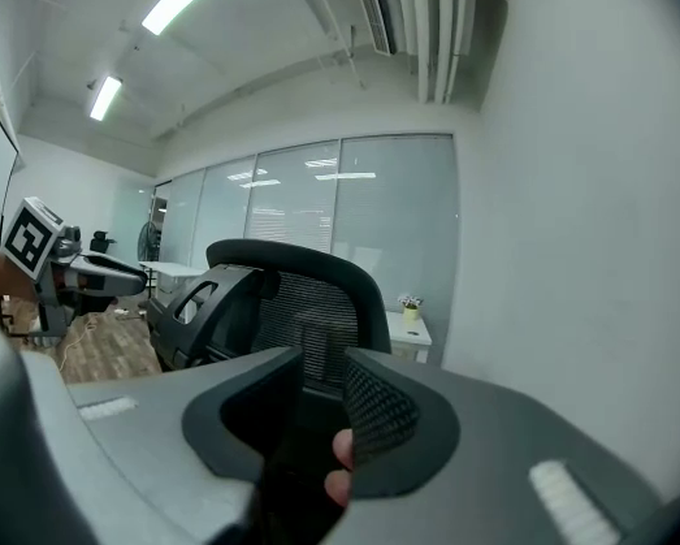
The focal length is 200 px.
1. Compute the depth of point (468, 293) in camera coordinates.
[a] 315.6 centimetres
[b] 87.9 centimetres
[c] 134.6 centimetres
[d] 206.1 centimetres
[c] 134.6 centimetres
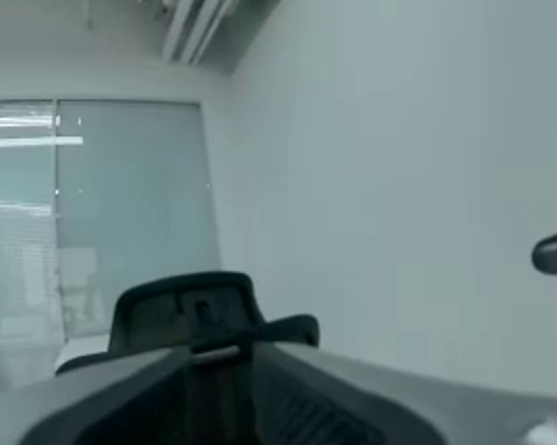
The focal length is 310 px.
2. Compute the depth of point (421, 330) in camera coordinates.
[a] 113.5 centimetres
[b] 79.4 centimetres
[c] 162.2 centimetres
[a] 113.5 centimetres
